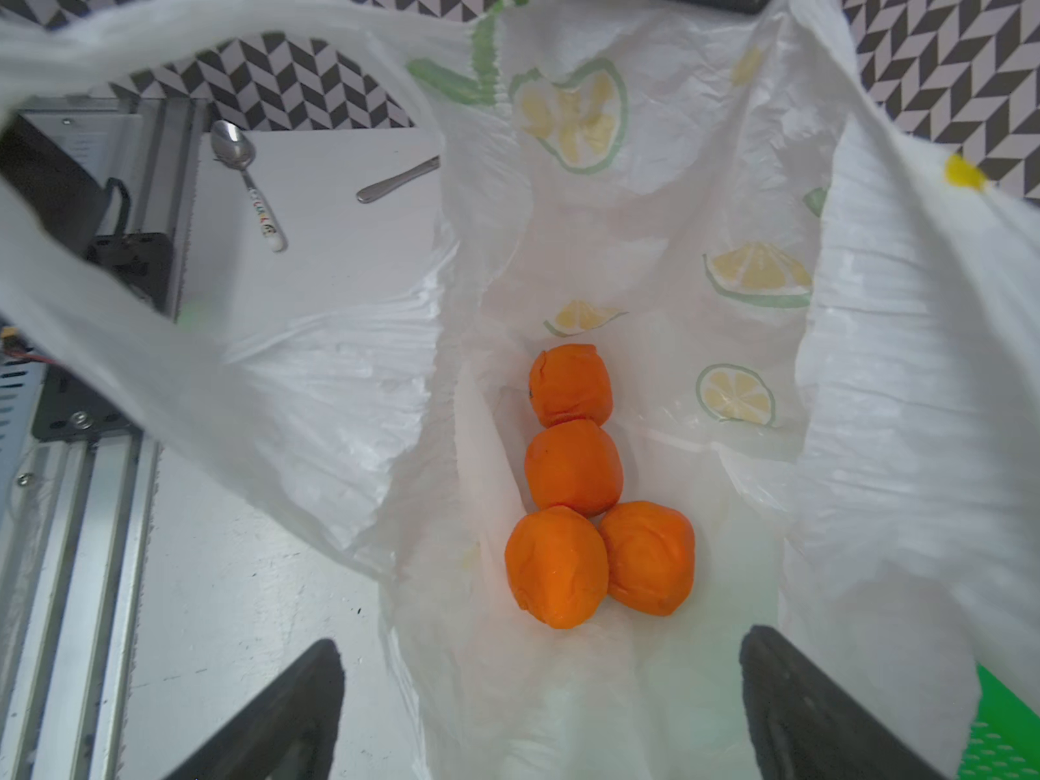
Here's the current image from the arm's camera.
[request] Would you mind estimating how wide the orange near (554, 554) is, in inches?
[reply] 2.6 inches.
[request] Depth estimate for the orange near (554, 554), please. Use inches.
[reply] 10.8 inches.
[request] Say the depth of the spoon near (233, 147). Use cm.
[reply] 48.9 centimetres.
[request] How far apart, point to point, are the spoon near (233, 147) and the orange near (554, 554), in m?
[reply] 0.540 metres.
